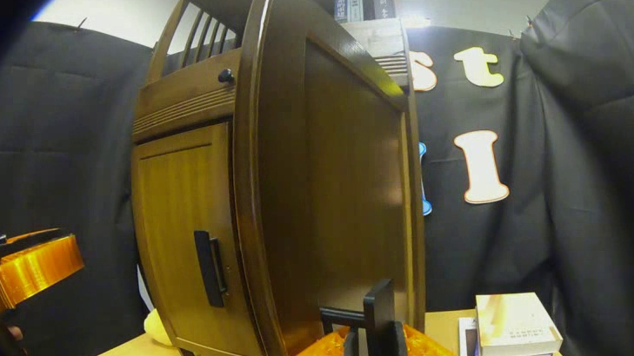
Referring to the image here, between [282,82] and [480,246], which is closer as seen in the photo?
[282,82]

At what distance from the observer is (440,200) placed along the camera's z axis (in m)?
1.008

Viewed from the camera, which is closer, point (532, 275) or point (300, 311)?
point (300, 311)

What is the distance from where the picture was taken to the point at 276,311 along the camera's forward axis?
129 mm

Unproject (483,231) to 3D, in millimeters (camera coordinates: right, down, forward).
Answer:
(652, 231, 935)

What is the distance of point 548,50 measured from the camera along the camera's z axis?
711 millimetres

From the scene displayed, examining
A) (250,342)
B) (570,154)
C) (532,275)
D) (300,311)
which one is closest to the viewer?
(300,311)

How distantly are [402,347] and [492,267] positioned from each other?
1097mm

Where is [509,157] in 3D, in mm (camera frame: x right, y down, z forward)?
(767, -117, 936)

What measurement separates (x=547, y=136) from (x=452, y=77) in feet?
1.652

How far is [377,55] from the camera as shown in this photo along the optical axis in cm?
36.3

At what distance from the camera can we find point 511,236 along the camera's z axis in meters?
0.887

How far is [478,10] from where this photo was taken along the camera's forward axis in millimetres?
1123

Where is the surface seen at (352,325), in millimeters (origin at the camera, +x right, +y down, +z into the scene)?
(14, 81, 117)

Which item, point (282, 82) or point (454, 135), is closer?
point (282, 82)

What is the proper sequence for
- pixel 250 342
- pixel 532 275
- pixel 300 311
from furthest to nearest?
pixel 532 275 > pixel 250 342 > pixel 300 311

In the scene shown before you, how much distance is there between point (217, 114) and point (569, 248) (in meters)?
1.103

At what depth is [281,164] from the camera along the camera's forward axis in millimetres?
147

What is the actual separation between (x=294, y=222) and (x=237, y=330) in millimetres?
406

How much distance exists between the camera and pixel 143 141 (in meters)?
0.501

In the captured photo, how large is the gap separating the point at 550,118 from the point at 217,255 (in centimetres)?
118.2

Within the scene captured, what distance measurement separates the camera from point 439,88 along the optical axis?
107.1 cm

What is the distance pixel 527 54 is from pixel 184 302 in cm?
158.7
